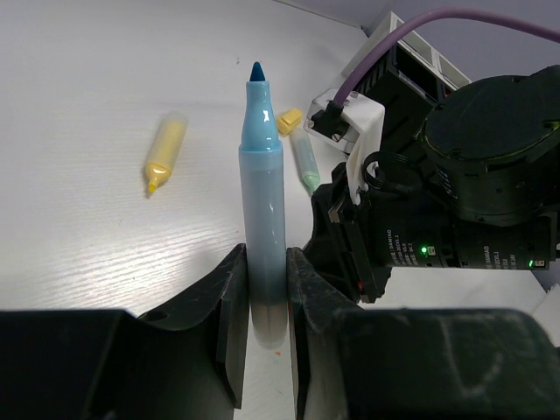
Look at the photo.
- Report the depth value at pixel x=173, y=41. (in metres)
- 0.420 m.
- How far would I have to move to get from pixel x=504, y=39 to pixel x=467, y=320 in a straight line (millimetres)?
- 832 mm.
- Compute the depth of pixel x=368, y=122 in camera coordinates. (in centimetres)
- 21.5 cm.
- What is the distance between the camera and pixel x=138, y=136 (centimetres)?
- 32.3 cm.
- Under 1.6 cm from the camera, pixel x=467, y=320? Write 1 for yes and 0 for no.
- 0
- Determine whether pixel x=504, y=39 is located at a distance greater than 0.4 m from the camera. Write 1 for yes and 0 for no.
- 1
